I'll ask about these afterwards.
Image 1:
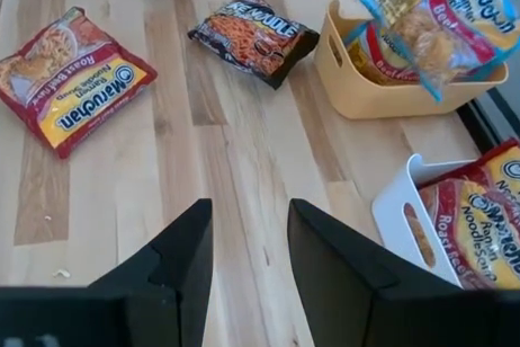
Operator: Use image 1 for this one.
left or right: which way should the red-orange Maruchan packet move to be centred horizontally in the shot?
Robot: Right.
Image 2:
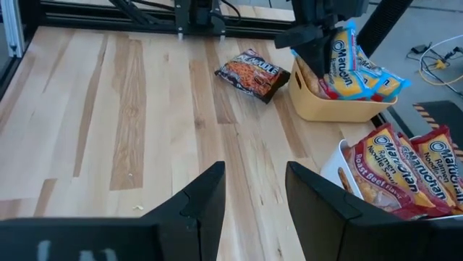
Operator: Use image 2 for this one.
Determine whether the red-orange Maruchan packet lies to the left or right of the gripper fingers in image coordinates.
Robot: Right.
